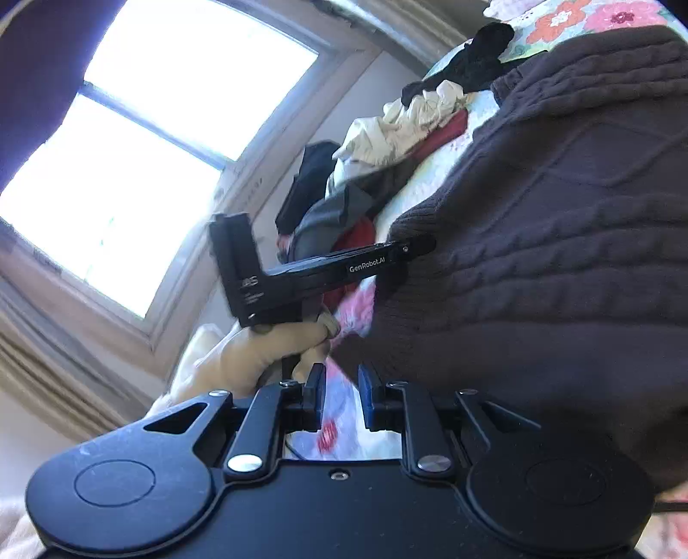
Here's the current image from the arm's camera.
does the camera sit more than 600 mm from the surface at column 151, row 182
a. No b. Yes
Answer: b.
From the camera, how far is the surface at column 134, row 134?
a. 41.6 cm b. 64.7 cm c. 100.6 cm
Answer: c.
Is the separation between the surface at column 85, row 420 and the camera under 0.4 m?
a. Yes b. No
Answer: b.
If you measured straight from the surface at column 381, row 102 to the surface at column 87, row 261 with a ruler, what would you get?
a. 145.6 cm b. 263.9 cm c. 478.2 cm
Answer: a.
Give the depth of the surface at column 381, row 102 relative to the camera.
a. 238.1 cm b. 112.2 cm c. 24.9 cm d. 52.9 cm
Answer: b.
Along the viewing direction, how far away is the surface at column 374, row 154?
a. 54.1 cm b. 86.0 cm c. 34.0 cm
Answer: a.
